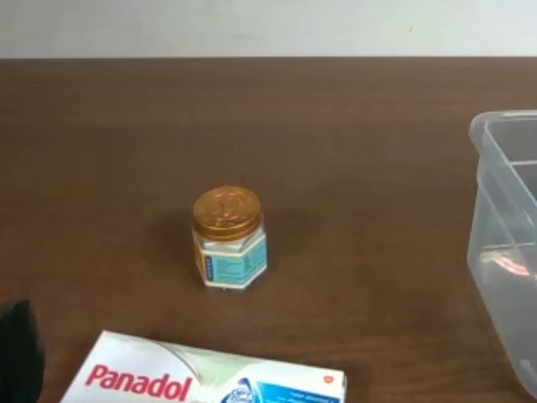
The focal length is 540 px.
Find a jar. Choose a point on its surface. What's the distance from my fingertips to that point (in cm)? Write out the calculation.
Where the fingertips would meet: pixel (302, 326), depth ≈ 9.5 cm
Jar: pixel (227, 208), depth ≈ 31.0 cm
Ahead = object depth - fingertip depth = 31.0 - 9.5 = 21.5 cm
Right of the fingertips ≈ -4.5 cm
Down from the fingertips ≈ 0.9 cm
Total distance = sqrt(ahead^2 + right^2 + down^2) = sqrt(21.5^2 + (-4.5)^2 + 0.9^2) = 22.0 cm
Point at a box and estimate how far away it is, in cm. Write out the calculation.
Pixel: (152, 385)
Edges: (72, 382), (346, 382)
Apparent size = 346 - 72 = 274 px
True size ≈ 12.3 cm
Depth = focal length * true size / apparent size = 540 * 12.3 / 274 = 24.2 cm
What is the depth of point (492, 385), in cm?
27.1
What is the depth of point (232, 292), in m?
0.322
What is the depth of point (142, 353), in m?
0.253
